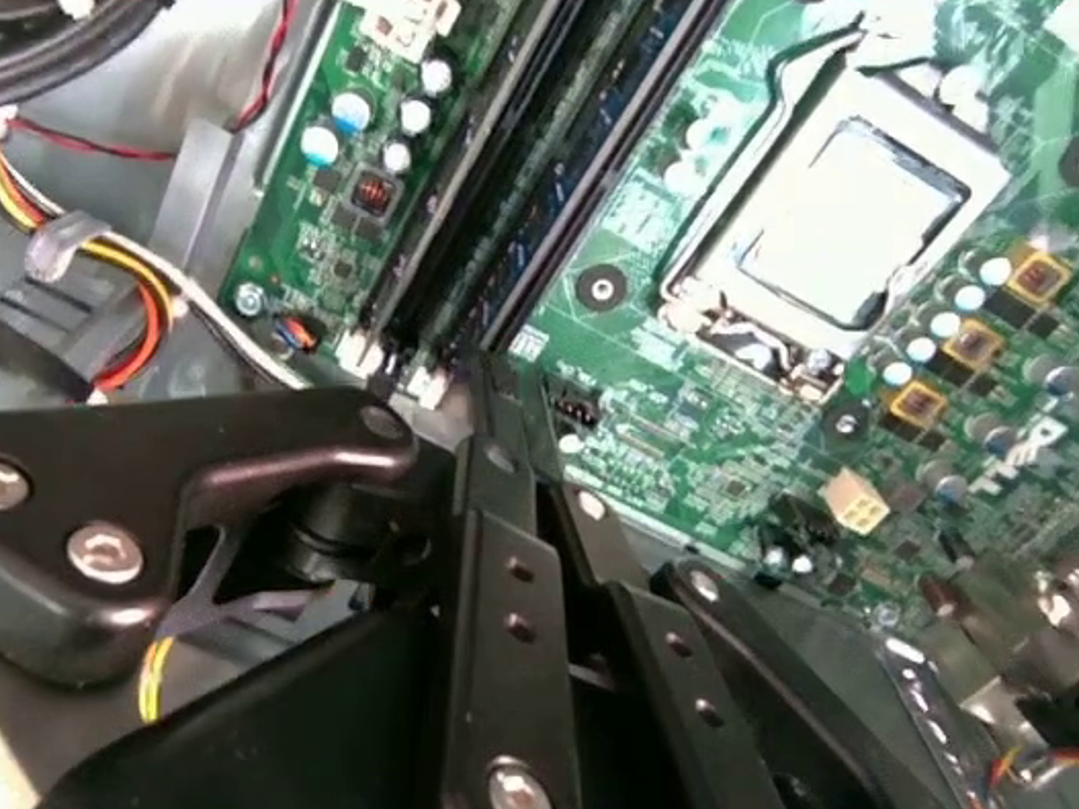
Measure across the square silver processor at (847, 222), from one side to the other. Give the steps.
Physical size ≈ 5.1 cm
Edges: (737, 160), (929, 269)
Apparent size = √((929 − 737)² + (269 − 160)²) = 221 px
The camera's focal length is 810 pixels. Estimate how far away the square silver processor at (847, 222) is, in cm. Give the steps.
Distance = focal length × physical size ÷ apparent size = 810 × 5.1 ÷ 221 = 18.7 cm
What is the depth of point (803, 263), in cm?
18.3
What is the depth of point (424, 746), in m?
0.07
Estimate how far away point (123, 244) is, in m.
0.18
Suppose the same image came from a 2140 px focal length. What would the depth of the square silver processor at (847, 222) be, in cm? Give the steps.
Distance = focal length × physical size ÷ apparent size = 2140 × 5.1 ÷ 221 = 49.4 cm
